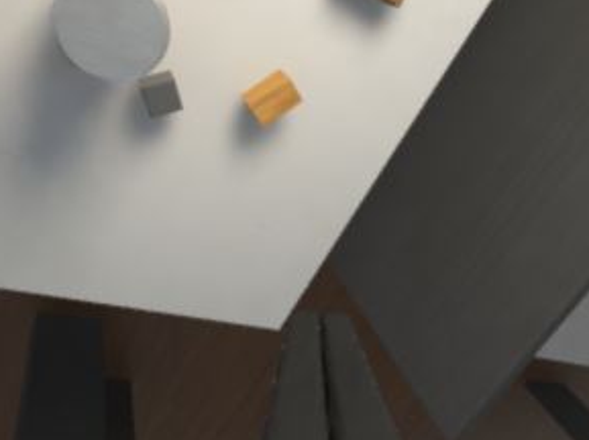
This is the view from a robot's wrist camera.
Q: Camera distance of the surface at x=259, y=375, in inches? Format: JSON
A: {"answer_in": 78.5}
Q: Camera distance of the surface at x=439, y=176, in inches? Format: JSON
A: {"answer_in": 31.4}
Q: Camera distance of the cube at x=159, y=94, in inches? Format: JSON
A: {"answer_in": 15.4}
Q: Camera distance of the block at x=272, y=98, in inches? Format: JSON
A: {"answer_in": 17.0}
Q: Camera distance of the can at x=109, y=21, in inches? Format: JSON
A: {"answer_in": 10.7}
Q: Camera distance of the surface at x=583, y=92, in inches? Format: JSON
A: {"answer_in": 24.7}
